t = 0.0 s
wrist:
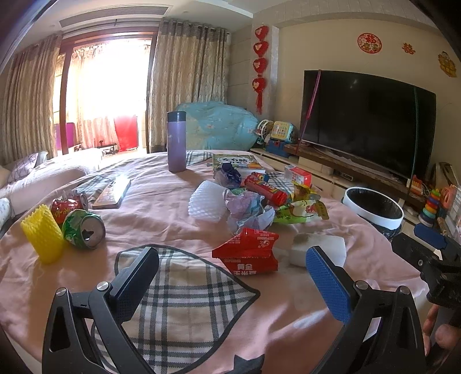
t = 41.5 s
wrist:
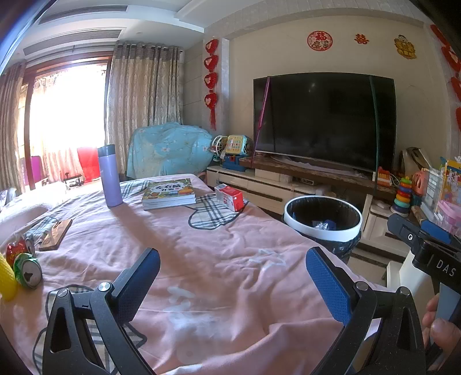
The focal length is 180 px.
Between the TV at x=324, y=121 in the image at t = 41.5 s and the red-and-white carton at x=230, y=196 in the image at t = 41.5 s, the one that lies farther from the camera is the TV.
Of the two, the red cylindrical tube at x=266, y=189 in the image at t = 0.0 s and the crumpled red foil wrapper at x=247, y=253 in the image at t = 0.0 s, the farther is the red cylindrical tube.
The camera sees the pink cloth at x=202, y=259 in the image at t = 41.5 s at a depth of 28.3 cm.
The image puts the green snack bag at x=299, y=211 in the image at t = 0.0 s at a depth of 32.5 cm.
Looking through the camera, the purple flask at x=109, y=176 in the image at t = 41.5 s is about 45.9 cm away.
